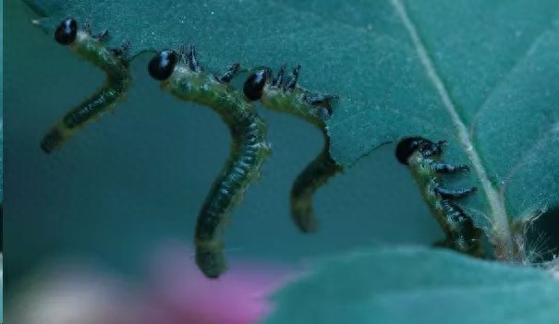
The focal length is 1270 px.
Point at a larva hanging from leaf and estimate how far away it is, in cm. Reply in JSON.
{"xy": [240, 147], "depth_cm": 6.8}
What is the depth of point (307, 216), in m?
0.07
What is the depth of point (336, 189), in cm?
8.1
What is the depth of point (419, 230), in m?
0.08
